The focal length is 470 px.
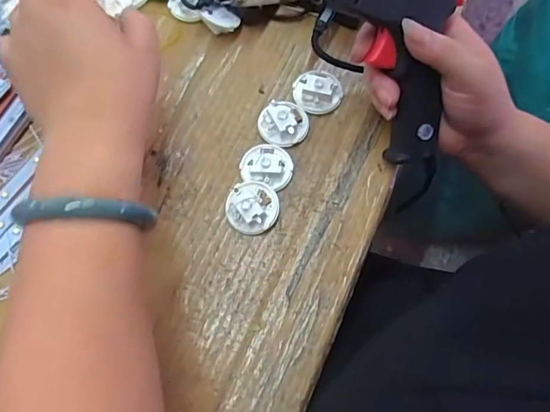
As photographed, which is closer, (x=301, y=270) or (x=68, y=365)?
(x=68, y=365)

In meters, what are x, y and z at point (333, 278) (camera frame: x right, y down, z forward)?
(0.041, 0.051, 0.328)

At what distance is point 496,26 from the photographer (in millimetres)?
1400

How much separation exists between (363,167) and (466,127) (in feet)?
0.252

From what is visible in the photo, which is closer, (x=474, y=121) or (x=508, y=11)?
(x=474, y=121)

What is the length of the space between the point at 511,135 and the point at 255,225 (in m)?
0.194

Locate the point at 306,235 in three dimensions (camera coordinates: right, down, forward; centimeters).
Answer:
(2.3, 2.1, 33.8)

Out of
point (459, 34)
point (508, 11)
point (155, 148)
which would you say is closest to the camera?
point (459, 34)

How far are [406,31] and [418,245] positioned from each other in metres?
0.923

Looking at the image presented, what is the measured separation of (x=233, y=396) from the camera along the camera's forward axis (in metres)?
0.301

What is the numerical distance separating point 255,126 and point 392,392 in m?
0.224

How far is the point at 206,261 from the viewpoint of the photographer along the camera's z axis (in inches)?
13.08

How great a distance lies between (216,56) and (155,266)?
18.3 centimetres

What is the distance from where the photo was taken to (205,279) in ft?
1.075

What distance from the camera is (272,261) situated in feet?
1.091

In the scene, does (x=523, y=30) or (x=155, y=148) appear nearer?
(x=155, y=148)

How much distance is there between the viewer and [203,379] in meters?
0.305

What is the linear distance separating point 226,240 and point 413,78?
0.557ft

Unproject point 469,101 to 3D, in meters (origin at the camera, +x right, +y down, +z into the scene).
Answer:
(0.127, -0.068, 0.307)

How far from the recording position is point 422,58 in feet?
0.979

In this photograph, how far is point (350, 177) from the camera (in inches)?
13.88

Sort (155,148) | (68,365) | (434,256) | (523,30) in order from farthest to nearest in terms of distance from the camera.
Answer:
(434,256) > (523,30) > (155,148) > (68,365)

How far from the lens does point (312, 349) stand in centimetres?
31.1
